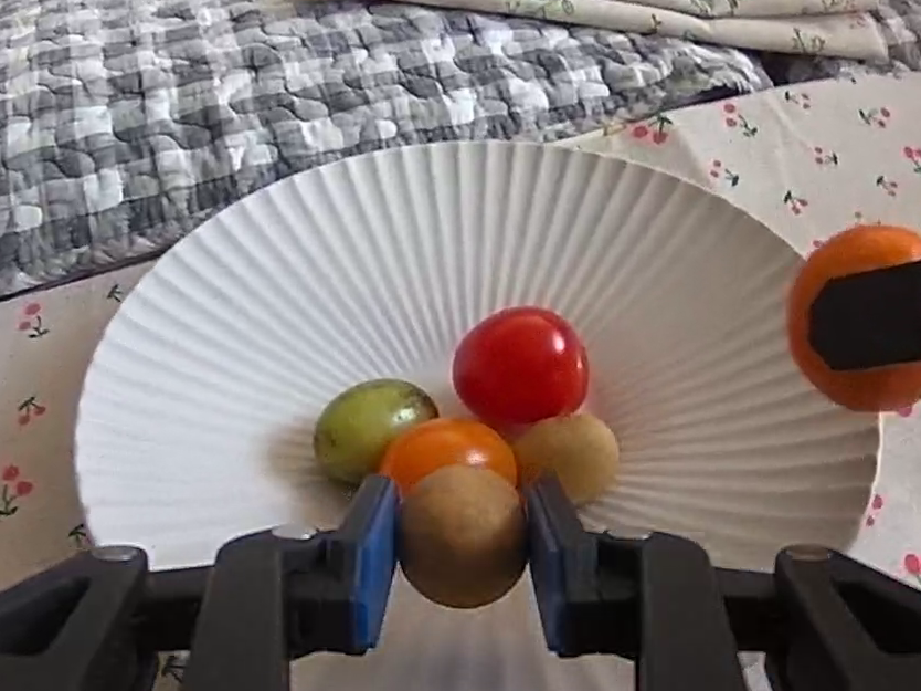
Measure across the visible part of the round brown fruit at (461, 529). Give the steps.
Real span ≈ 2.5 cm
Endpoints: (459, 465), (465, 608)
Span in the image = √((465 - 459)² + (608 - 465)²) = 143 px
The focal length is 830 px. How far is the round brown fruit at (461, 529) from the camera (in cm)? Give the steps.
Depth = focal length · real span / span in the image = 830 · 2.5 / 143 = 14.5 cm
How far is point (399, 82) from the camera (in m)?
0.341
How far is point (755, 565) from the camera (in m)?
0.169
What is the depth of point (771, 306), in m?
0.233
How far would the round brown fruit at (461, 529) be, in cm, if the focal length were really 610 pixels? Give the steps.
Depth = focal length · real span / span in the image = 610 · 2.5 / 143 = 10.7 cm
